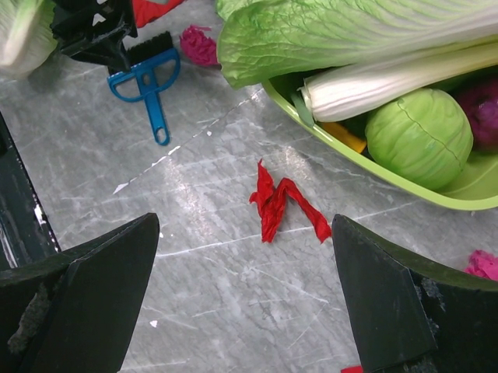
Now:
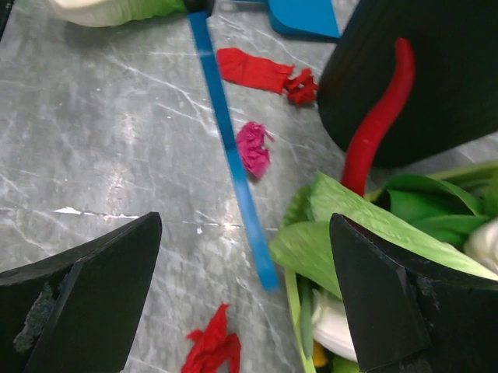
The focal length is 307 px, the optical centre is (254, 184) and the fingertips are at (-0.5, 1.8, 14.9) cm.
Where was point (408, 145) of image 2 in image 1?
out of view
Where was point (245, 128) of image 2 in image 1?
[183, 37]
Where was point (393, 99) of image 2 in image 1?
out of view
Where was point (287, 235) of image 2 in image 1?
[224, 53]
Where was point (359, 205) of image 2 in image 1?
out of view
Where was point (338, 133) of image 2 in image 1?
out of view
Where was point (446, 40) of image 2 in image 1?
out of view
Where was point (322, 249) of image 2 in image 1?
[250, 37]
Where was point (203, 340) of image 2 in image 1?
[260, 195]
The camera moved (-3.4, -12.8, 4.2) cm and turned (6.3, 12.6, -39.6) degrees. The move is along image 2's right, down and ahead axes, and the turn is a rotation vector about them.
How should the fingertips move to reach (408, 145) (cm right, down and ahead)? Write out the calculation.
Same point in image 1: out of view, so can't triangulate
Estimated depth ≈ 33.4 cm
Right of the camera = (x - centre x) × depth / focal length = (408 - 254) × 33.4 / 307 = 16.8 cm
Down from the camera = (y - centre y) × depth / focal length = (145 - 184) × 33.4 / 307 = -4.2 cm
Offset = (right, down, depth) - fingertips = (16.8, -4.2, 33.4) - (-0.5, 1.8, 14.9) = (17.3, -6.0, 18.5) cm
Between the fingers? no
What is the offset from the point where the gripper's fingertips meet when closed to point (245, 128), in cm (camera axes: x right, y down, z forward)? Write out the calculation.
Same point in image 1: (183, 37)
Lens distortion: small
Without the rotation = (183, 37) rotated by (-6.3, -12.6, 39.6) degrees = (220, 37)
Shift in y = 37 - 128 = -91 px
Pixels from centre = 37 - 184 = -147 px
Depth = (focal length × move down - pixels from centre × move ahead) / shift = (307 × (-12.8) - (-147) × 4.2) / (-91) = (-3929.6 - (-617.4)) / (-91) = -3312.2 / (-91) = 36.4 cm
Right of the camera = (x - centre x) × depth / focal length = (245 - 254) × 36.4 / 307 = -1.1 cm
Down from the camera = (y - centre y) × depth / focal length = (128 - 184) × 36.4 / 307 = -6.6 cm
Offset = (right, down, depth) - fingertips = (-1.1, -6.6, 36.4) - (-0.5, 1.8, 14.9) = (-0.6, -8.4, 21.5) cm
Between the fingers? no
